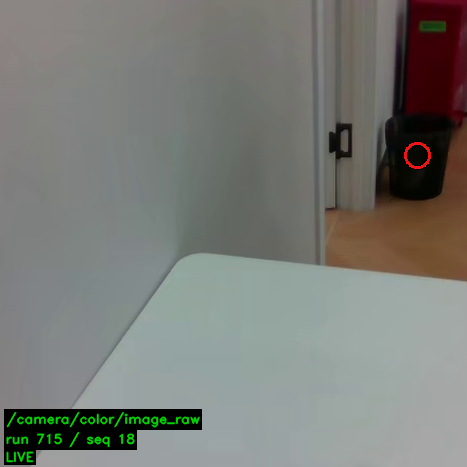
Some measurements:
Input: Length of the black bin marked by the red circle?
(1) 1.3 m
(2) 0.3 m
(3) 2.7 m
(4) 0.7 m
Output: 2
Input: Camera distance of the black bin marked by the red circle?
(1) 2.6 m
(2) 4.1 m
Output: 1
